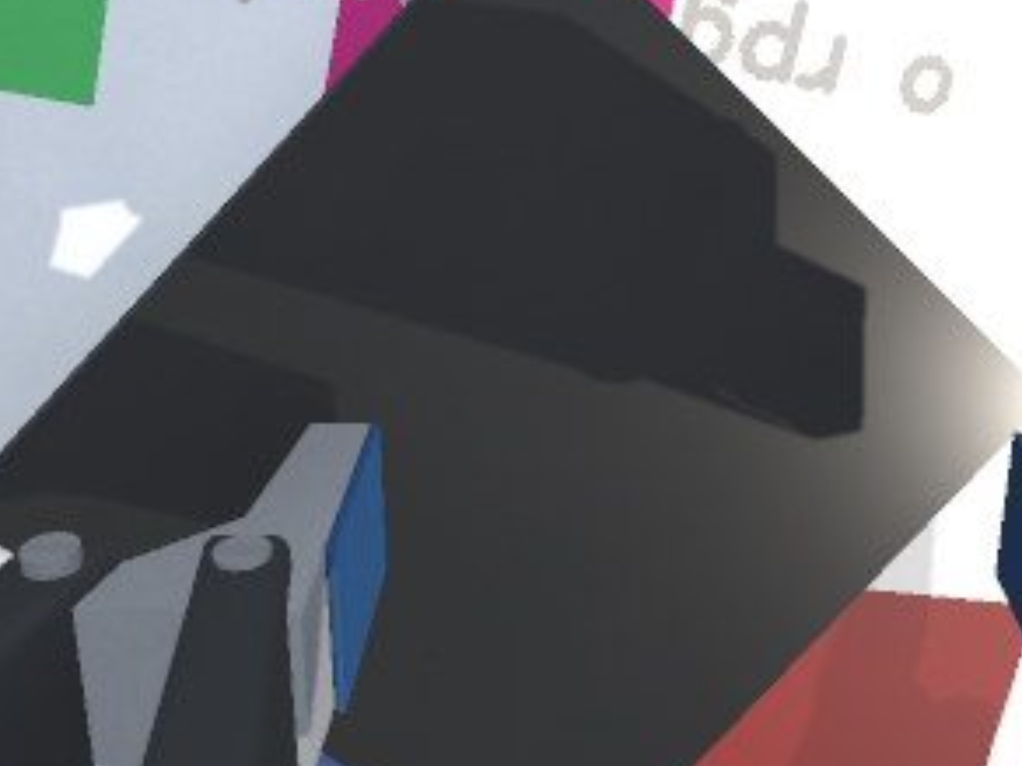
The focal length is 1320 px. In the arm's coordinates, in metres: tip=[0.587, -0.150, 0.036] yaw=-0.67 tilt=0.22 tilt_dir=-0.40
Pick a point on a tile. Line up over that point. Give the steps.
Tile: pixel (537, 386)
Going straight down, the gripper lands at: (665, 454)
Offset right in the image ≈ -0.015 m
Offset up in the image ≈ 0.009 m
Image right, in the arm's axes = (cos(yaw), sin(yaw)) = (cos(-0.67), sin(-0.67)) = (0.784, -0.621)
Image up, in the arm's axes = (-sin(yaw), cos(yaw)) = (0.621, 0.784)
Move = offset right * image right + offset up * image up = -0.015 * (0.784, -0.621) + 0.009 * (0.621, 0.784) = (-0.006, 0.016) m
Target = tip + move = (0.587, -0.150) + (-0.006, 0.016) = (0.581, -0.134) m
Distance to move = sqrt((-0.006)^2 + 0.016^2) = 0.017 m
Lined up before the move (within 0.02 m)? 0.017 < 0.02, so yes
